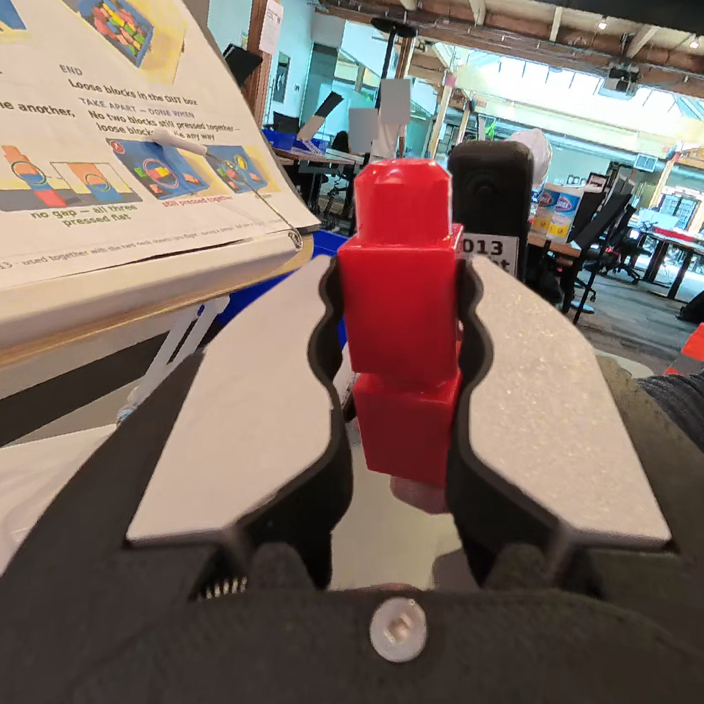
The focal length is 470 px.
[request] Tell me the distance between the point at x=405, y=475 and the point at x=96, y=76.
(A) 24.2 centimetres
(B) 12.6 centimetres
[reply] A
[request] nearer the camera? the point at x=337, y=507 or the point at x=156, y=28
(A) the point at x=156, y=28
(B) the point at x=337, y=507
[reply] B
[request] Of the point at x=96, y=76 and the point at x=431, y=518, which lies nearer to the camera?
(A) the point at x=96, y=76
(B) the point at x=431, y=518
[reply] A
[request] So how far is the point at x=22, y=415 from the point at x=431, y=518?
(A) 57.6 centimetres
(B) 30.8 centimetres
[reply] B
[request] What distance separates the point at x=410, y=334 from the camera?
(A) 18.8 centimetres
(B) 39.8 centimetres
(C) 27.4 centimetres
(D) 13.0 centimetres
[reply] D
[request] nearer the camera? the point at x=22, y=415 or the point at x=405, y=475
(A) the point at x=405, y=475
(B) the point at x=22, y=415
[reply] A
